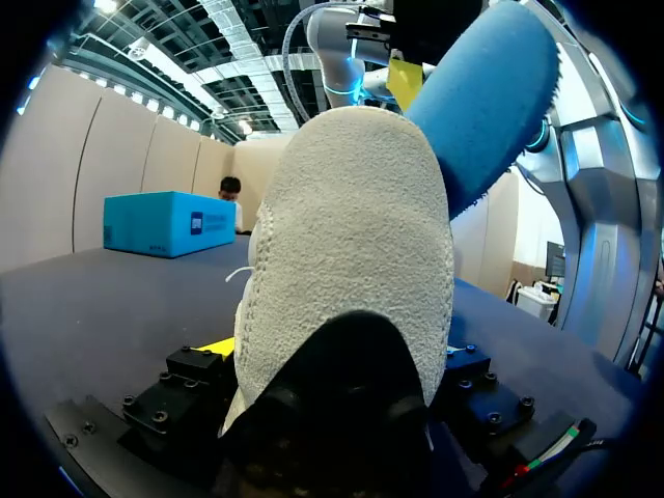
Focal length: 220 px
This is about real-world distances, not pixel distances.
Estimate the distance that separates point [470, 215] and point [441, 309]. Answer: Around 8.3 feet, point to point.
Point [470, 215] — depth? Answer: It's roughly 6.7 feet from the lens.
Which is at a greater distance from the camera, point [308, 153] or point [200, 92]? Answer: The more distant is point [200, 92].
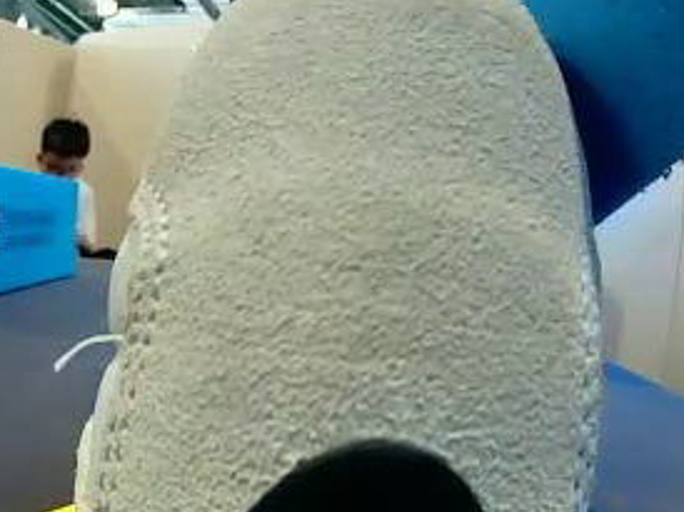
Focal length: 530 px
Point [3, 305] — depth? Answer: It's roughly 1.4 feet from the lens.
